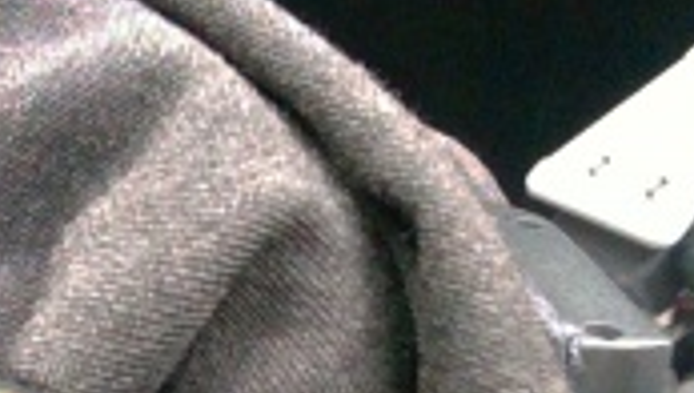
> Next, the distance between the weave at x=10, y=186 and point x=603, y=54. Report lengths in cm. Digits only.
114
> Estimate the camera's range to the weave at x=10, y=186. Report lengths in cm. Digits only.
8
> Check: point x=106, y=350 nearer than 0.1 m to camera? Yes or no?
Yes
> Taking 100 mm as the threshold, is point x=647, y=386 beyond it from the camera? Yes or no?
No
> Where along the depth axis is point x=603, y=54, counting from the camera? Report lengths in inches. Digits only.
45
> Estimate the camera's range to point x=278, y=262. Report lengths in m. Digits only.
0.07
